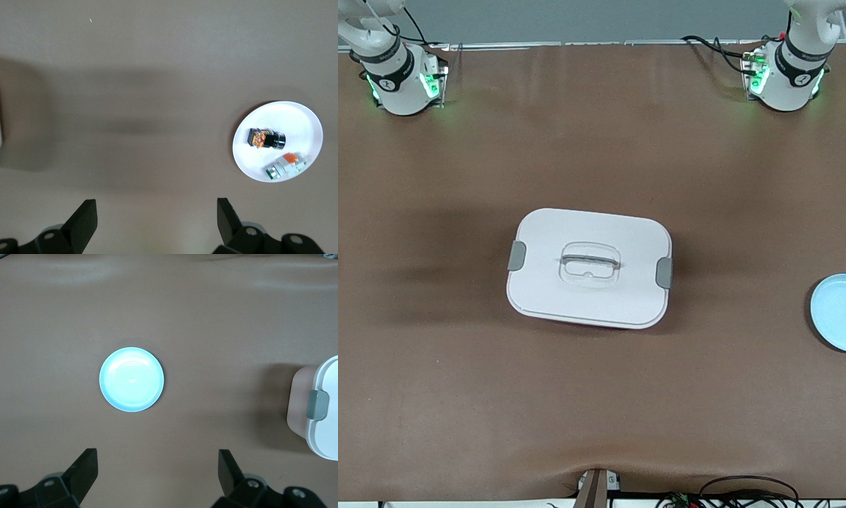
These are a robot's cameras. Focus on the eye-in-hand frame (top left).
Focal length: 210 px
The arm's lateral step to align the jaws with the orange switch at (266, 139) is twenty-one centimetres right.
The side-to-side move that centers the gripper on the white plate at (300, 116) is twenty-eight centimetres right.
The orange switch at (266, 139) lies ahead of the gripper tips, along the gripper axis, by twenty-five centimetres.
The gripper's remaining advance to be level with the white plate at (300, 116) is twenty-six centimetres.
